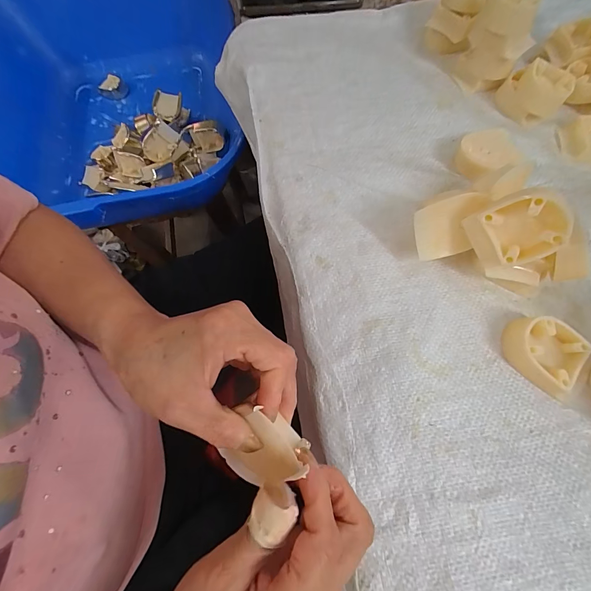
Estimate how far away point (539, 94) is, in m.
0.320
